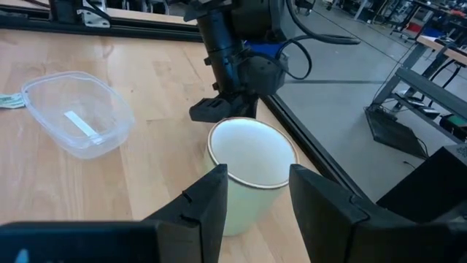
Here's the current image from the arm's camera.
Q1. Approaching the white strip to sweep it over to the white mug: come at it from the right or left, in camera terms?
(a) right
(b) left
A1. (b)

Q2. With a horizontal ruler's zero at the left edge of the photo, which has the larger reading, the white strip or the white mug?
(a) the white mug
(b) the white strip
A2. (a)

